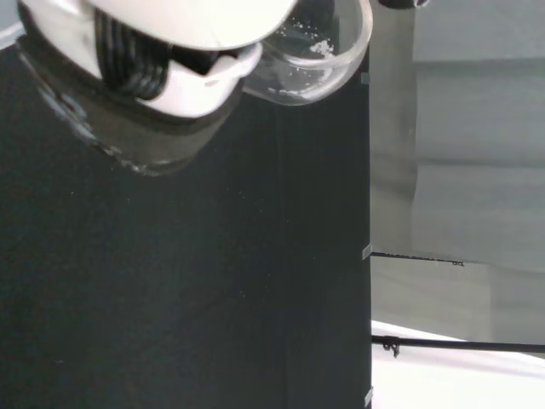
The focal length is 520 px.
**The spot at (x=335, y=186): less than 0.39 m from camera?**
No

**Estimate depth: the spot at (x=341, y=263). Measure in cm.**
80.6 cm

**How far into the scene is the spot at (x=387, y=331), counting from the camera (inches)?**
48.7 in

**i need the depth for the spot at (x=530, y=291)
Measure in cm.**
191.3 cm

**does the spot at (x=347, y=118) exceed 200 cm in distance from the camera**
No

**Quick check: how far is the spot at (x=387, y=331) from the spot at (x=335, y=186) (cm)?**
59.8 cm

